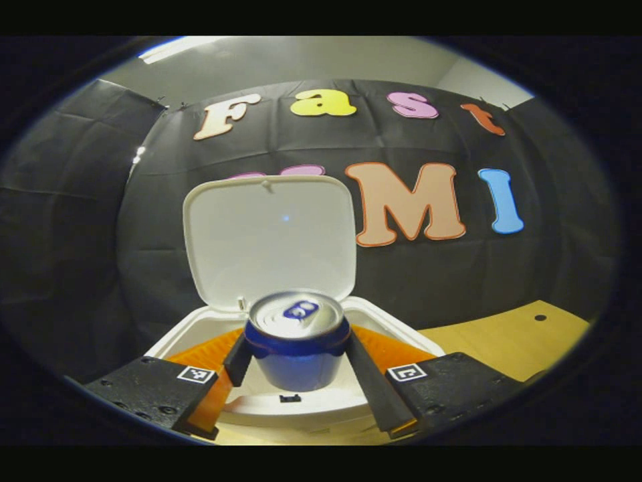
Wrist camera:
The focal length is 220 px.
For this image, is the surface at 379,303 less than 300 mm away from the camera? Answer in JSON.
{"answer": false}
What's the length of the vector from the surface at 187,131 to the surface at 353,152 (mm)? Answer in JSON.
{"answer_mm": 690}
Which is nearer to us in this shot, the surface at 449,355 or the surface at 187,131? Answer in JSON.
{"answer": "surface at 449,355"}
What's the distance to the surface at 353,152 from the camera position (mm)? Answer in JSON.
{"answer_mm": 569}
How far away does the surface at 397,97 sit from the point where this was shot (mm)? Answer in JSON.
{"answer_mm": 603}
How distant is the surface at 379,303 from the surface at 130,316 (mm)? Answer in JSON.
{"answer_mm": 914}
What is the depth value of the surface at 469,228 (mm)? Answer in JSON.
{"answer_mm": 533}
